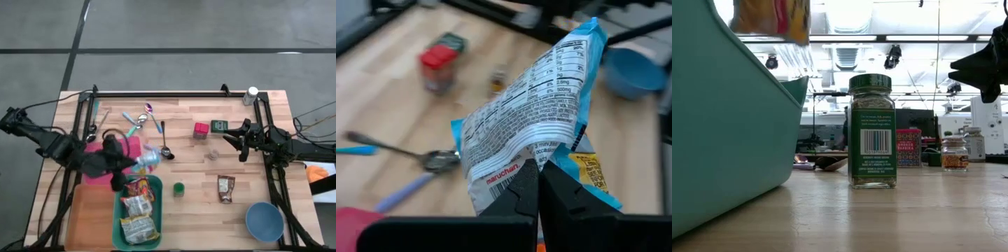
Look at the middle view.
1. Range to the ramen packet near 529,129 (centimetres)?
11.2
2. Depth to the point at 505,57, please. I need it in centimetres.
59.6
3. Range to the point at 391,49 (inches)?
21.5
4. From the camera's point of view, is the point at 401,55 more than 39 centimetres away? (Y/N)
Y
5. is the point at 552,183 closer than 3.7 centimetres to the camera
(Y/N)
N
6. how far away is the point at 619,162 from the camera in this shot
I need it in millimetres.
464
